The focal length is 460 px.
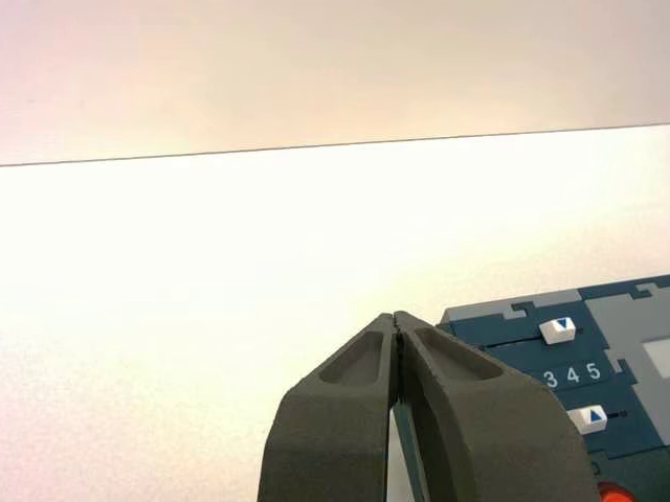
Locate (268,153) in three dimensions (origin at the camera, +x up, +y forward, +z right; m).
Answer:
(0.108, 0.508, -0.072)

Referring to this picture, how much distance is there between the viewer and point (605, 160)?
52.9cm

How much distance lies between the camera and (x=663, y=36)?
0.470 metres

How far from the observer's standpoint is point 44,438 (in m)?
0.331

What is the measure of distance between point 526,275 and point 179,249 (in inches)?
12.89

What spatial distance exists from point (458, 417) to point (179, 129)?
0.461 m

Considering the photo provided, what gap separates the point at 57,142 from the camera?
465 mm

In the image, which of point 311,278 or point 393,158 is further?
point 393,158

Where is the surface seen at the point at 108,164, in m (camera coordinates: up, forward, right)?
(0.091, 0.490, -0.237)

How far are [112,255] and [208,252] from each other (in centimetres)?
8.6

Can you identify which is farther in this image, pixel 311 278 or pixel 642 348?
pixel 311 278

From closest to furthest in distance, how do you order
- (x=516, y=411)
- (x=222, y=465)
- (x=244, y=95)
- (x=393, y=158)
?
(x=516, y=411) < (x=222, y=465) < (x=244, y=95) < (x=393, y=158)

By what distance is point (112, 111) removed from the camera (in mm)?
447

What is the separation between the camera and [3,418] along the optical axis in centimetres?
33.9

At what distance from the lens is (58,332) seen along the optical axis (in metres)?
0.380

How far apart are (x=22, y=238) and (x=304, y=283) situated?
26.2 centimetres

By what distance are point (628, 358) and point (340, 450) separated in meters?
0.287

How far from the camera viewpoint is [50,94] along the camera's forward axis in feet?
1.399

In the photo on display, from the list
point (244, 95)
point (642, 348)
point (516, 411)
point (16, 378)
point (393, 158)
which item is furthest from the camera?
point (393, 158)

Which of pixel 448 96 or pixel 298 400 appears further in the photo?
pixel 448 96

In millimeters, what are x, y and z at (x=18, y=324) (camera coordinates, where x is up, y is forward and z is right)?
(-60, 384, -257)

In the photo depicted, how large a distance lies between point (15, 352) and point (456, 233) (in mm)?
394

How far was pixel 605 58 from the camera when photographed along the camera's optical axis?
481 millimetres
